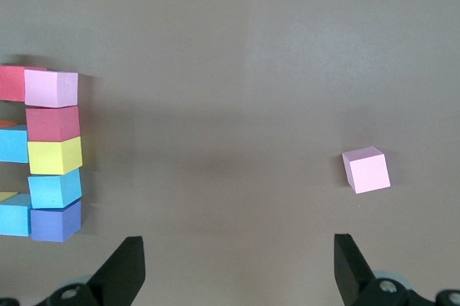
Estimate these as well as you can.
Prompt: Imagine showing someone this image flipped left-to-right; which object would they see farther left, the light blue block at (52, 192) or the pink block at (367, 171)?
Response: the pink block

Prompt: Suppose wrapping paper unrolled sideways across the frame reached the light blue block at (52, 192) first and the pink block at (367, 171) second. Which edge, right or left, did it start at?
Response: left

